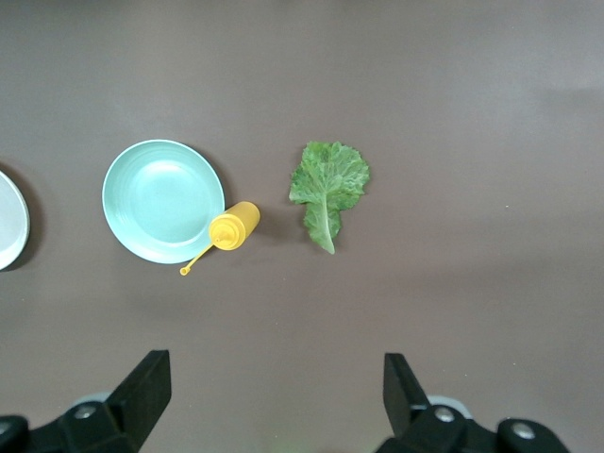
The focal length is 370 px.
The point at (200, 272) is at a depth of 0.628m.
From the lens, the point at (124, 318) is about 0.653m away.
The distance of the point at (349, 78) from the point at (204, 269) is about 0.390m.
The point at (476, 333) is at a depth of 0.628m.
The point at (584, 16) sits 0.523m from the camera.
